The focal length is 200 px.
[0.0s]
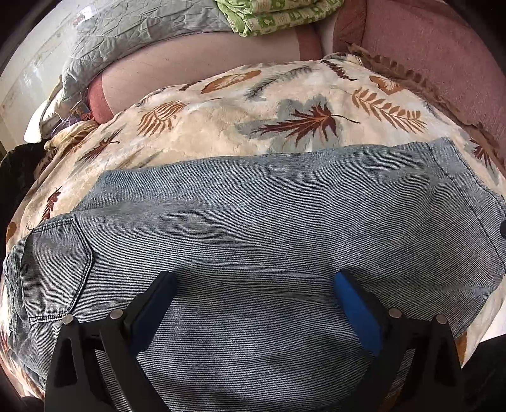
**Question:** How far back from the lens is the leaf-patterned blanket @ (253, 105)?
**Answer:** Approximately 24.4 cm.

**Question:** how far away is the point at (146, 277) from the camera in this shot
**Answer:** The camera is 10.7 cm from the point at (146, 277).

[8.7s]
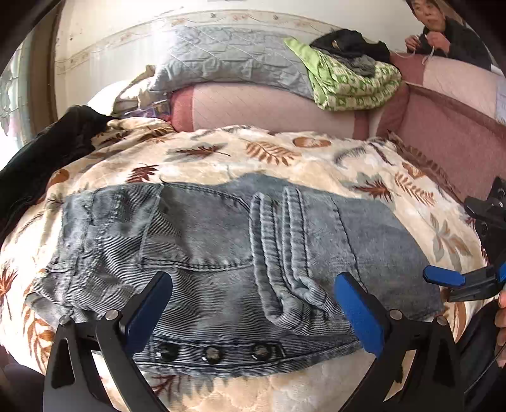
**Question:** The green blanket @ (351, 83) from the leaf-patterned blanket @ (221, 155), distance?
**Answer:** Around 51.6 cm.

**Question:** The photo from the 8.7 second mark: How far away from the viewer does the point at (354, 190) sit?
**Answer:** About 31.5 cm from the camera.

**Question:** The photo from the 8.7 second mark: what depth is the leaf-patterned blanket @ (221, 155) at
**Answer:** The camera is 40.3 cm from the leaf-patterned blanket @ (221, 155).

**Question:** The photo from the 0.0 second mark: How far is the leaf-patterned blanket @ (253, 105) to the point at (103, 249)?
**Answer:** 25.4 cm

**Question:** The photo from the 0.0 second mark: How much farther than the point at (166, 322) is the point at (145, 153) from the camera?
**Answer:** About 13.1 cm.

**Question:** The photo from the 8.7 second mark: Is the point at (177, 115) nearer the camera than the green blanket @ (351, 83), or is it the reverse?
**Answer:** It's the green blanket @ (351, 83).

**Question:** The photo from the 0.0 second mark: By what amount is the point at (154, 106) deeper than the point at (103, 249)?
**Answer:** 21.5 cm, approximately.

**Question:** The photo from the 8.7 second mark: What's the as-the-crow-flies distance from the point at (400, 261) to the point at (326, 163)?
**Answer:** 24.1 cm or so.

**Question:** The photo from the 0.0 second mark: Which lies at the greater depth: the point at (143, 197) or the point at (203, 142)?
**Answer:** The point at (203, 142), I'd say.

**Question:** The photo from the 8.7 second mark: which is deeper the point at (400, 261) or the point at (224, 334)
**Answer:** The farther one is the point at (400, 261).

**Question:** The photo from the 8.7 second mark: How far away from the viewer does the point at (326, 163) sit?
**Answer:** Approximately 35.3 cm.

